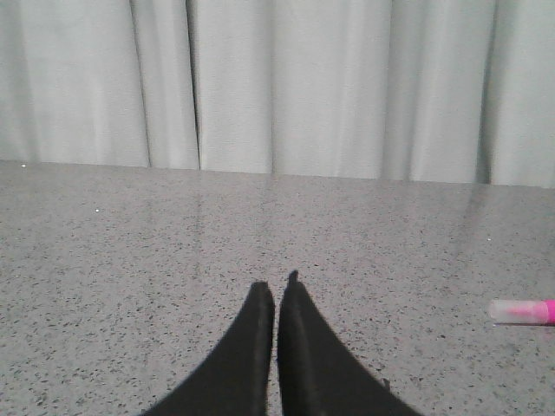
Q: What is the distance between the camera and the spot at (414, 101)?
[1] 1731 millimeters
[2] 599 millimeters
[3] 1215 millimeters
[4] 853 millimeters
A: 2
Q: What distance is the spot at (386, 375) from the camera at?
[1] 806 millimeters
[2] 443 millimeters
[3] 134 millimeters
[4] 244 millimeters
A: 4
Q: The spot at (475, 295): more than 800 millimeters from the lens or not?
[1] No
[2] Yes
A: 1
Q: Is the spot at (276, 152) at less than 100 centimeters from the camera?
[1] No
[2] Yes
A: 2
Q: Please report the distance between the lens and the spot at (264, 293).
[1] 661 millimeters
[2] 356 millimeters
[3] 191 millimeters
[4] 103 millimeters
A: 4
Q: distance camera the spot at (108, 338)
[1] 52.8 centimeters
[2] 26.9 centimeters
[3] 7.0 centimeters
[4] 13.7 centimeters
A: 2
